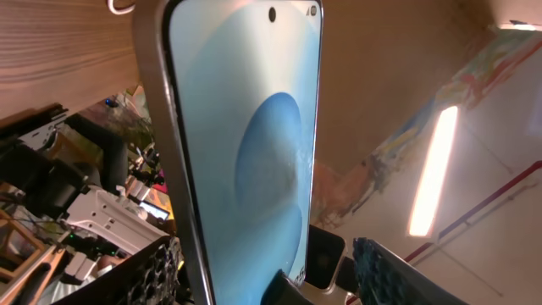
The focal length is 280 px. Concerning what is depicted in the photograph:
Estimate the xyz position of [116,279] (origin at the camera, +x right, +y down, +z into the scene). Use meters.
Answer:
(-0.036, 0.029, 0.063)

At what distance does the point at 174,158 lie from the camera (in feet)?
0.218

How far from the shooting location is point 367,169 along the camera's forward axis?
8.524 ft

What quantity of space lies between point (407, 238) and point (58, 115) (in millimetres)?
2523

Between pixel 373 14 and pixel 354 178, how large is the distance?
204.0cm

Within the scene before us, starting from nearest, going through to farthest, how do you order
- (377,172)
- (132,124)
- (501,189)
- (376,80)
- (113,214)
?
(113,214), (376,80), (501,189), (132,124), (377,172)

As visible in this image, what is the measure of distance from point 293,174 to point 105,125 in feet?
8.251

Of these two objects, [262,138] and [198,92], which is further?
[262,138]

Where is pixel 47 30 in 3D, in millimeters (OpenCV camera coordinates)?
(-316, -174, 384)

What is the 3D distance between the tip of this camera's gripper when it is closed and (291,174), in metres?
0.040

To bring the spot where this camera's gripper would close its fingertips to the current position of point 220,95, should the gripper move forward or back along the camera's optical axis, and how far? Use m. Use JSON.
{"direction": "back", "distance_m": 0.018}

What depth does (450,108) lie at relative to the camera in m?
1.882

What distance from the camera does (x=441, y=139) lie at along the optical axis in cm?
186.4

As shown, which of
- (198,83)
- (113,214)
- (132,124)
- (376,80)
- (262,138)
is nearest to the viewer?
(198,83)

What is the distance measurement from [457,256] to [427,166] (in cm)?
73.8

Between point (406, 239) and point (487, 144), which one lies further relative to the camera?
point (406, 239)

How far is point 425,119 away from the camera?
7.794ft

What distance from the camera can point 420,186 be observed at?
185.7 cm

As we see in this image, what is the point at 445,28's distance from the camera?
782 mm

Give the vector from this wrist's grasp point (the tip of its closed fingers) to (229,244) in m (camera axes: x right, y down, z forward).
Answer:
(-0.013, -0.003, -0.003)

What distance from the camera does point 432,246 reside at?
6.910 feet

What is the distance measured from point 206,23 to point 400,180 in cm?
267.5

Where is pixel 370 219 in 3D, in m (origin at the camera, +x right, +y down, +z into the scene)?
(0.936, 0.628, 2.591)

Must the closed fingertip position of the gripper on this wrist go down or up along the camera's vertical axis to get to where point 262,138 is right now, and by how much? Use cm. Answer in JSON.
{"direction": "up", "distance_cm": 3.9}

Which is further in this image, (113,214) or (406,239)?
(406,239)

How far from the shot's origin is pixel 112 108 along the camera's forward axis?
7.370 feet

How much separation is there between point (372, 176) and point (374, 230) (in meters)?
0.497
